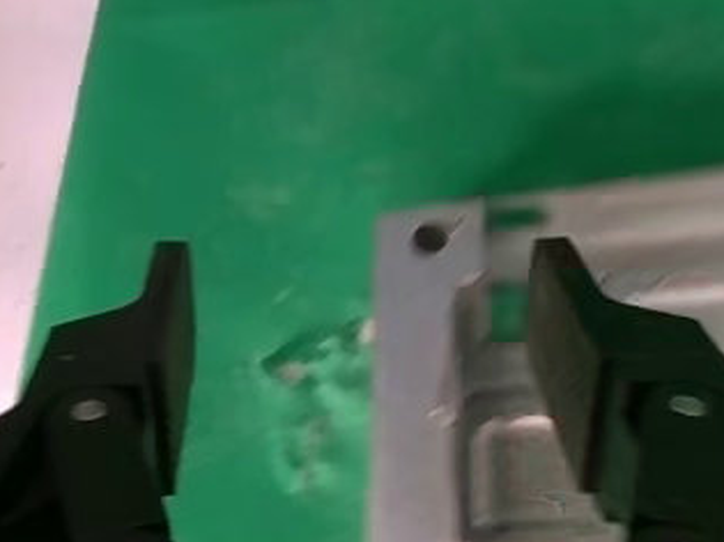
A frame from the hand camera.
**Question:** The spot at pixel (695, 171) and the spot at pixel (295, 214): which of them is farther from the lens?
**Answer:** The spot at pixel (295, 214).

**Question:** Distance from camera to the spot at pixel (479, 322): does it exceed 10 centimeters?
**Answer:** Yes.

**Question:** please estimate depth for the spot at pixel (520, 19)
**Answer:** 26.4 centimeters.

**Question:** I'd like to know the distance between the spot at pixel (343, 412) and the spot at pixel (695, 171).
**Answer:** 9.8 centimeters.

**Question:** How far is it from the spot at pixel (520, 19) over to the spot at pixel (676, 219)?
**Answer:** 7.6 centimeters.

